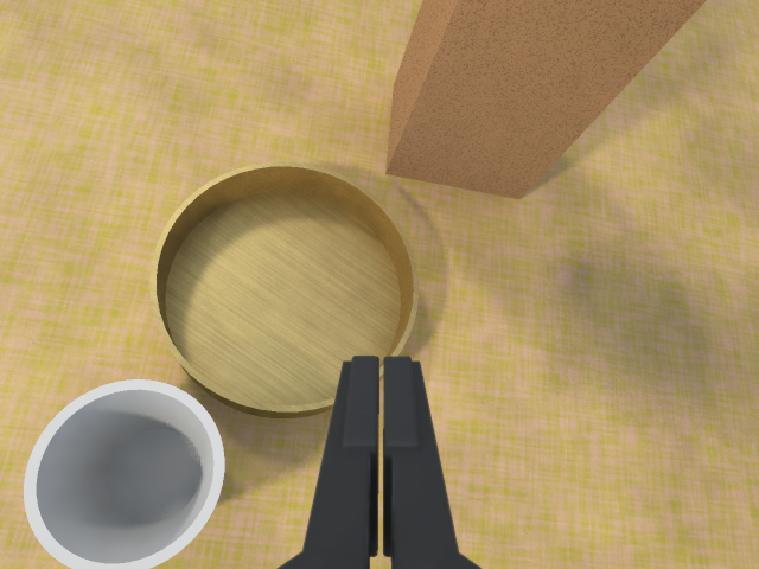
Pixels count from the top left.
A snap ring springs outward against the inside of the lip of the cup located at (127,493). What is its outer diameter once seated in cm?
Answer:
5.9 centimetres
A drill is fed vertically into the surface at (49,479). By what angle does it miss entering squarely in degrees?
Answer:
82 degrees
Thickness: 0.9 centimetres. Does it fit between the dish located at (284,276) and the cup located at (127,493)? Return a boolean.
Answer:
True
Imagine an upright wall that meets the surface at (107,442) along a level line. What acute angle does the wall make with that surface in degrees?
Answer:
11 degrees
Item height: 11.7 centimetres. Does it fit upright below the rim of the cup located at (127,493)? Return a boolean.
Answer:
False
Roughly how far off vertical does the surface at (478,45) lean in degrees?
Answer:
0 degrees
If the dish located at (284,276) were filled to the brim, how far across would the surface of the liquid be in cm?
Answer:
12.3 centimetres
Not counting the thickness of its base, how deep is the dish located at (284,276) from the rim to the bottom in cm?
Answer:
2.6 centimetres
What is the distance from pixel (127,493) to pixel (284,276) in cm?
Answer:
12.5 centimetres
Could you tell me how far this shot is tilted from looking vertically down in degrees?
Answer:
23 degrees
